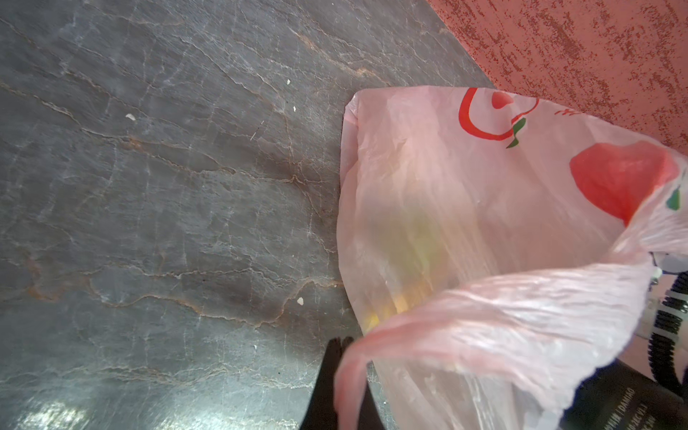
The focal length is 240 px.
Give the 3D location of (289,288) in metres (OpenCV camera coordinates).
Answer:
(-0.046, 0.063, 0.216)

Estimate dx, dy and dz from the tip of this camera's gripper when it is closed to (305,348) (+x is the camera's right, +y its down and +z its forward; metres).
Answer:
(-0.031, 0.059, 0.118)

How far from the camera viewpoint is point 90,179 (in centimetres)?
16.3

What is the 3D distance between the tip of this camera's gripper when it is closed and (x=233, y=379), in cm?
13.5

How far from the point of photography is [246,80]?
237mm

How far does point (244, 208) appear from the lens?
211 millimetres

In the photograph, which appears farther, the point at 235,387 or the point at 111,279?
the point at 235,387

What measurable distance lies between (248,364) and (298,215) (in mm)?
122

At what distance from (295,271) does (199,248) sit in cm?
8.0

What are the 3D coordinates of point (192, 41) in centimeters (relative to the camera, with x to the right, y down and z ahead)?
(-13.4, -14.5, 21.7)

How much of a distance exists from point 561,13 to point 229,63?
1.933 ft

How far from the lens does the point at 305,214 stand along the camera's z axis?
239 millimetres

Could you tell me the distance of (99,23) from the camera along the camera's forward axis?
18.3cm

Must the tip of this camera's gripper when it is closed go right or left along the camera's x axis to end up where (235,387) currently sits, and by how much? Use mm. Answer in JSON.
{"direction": "left", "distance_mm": 78}

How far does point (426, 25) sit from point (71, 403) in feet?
2.010

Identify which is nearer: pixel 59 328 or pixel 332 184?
pixel 59 328

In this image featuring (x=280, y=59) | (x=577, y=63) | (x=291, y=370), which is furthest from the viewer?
(x=577, y=63)

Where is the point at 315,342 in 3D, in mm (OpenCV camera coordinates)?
(-23, 109, 218)

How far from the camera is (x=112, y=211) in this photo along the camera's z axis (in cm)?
16.5

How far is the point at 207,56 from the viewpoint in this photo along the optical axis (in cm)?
22.2

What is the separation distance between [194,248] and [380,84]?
30.2 centimetres

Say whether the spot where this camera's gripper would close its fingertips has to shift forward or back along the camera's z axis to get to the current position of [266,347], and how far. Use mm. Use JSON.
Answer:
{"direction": "forward", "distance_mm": 103}

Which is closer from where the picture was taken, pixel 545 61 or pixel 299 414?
pixel 299 414

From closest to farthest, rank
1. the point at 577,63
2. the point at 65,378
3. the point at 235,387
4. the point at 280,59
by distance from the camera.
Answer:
the point at 65,378, the point at 235,387, the point at 280,59, the point at 577,63

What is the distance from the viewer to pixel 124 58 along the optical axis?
0.614 feet

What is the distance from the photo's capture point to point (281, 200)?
0.229m

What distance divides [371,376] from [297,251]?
0.138 m
